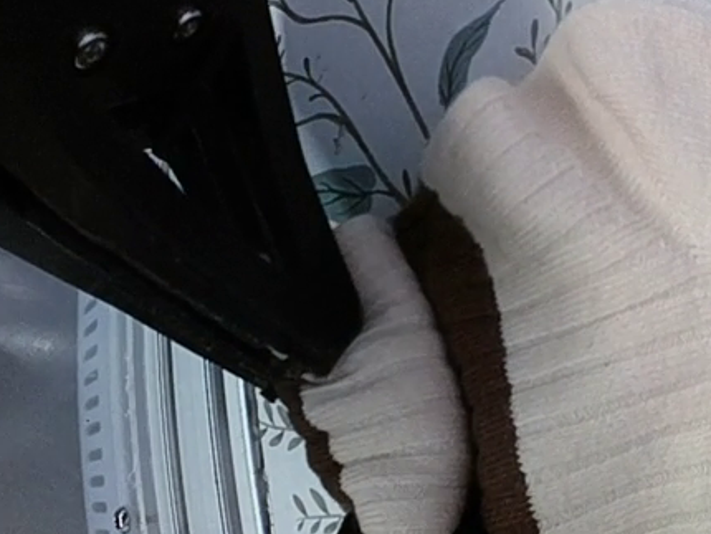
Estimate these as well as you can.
Which of the spot at pixel (30,205) and the spot at pixel (412,37) is at the front, depth-wise? Tell me briefly. The spot at pixel (30,205), by the look of it.
Which of the spot at pixel (396,144) and the spot at pixel (366,267) is at the front, depth-wise? Tell me briefly. The spot at pixel (366,267), by the look of it.
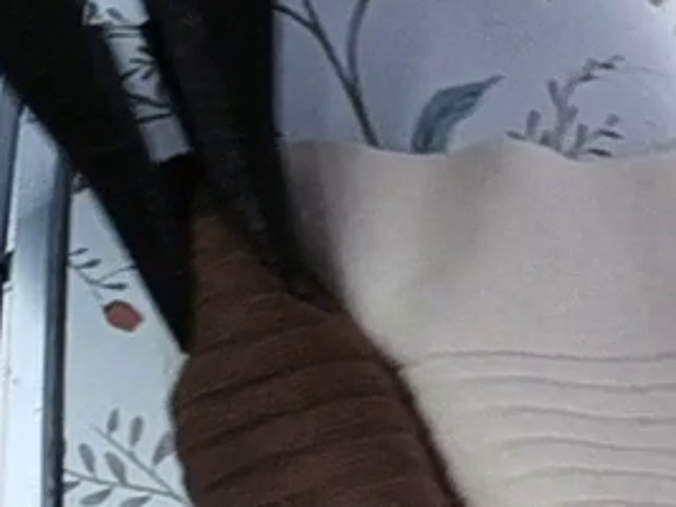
Which of the spot at pixel (24,13) and the spot at pixel (434,143) is at the front, depth-wise? Tell me briefly. The spot at pixel (24,13), by the look of it.
Which of the spot at pixel (267,381) and the spot at pixel (454,51) is at the front, depth-wise? Tell me briefly. The spot at pixel (267,381), by the look of it.
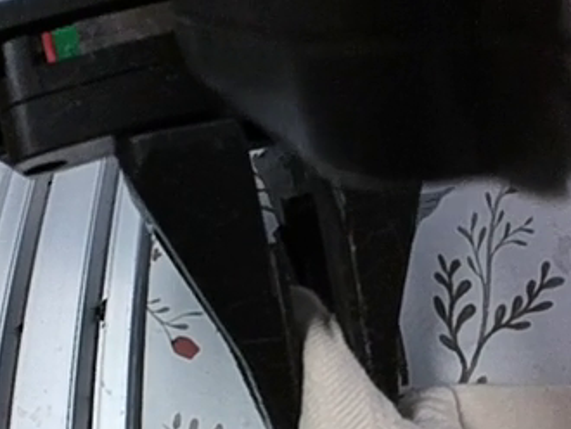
Which of the spot at pixel (37,163) and the spot at pixel (538,326) is at the front, depth-wise? Tell me briefly. The spot at pixel (37,163), by the look of it.
Which of the spot at pixel (326,405) and the spot at pixel (492,253) is at the front, depth-wise? Tell me briefly. The spot at pixel (326,405), by the look of it.
